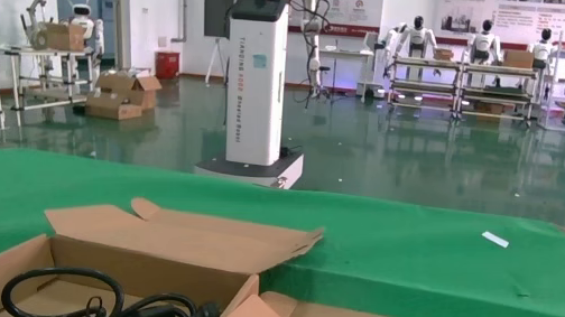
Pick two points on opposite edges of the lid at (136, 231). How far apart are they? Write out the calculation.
Real span: about 30.8 cm
Edge pixels: (48, 219), (297, 255)
Span in pixels = sqrt((297 - 48)^2 + (255 - 219)^2) = 252 px
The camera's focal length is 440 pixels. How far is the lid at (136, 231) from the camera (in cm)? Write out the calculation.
Distance from the camera = focal length * real span / span in pixels = 440 * 30.8 / 252 = 53.8 cm
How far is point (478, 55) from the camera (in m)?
5.86
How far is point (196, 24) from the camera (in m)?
6.84
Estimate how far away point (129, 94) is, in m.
4.95
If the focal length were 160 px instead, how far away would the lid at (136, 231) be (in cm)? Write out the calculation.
Distance from the camera = focal length * real span / span in pixels = 160 * 30.8 / 252 = 19.6 cm
